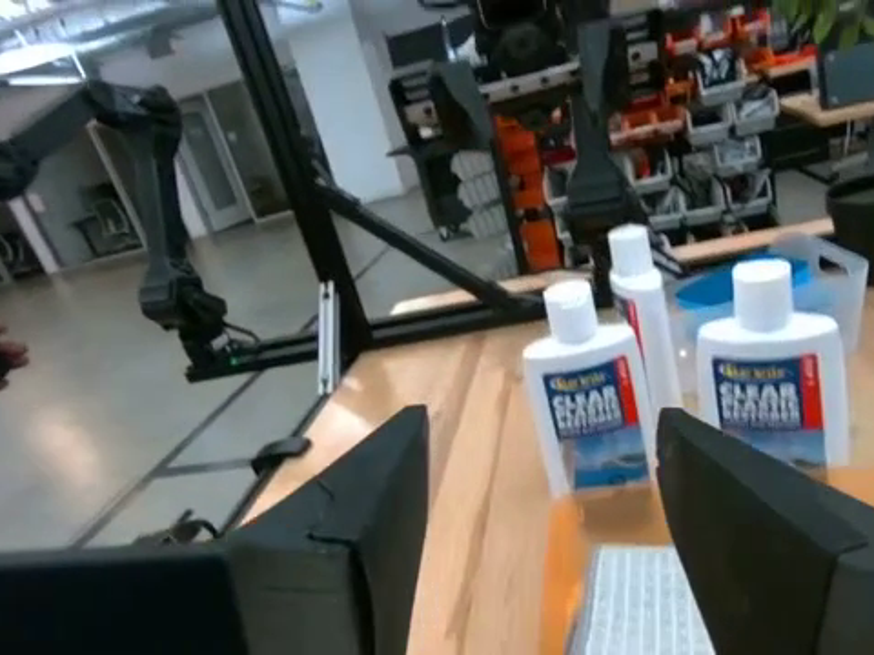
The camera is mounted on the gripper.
How far is the white cap at [763, 275] from my fingertips (centimetres)? No need to be exact. Say it as you would aloud.
Answer: Twenty-one centimetres.
What's the straight-line gap from fingertip to the white bottle at [581, 362] (centimetres)? No need to be exact. Say it as you would aloud.
Answer: Twenty-two centimetres.
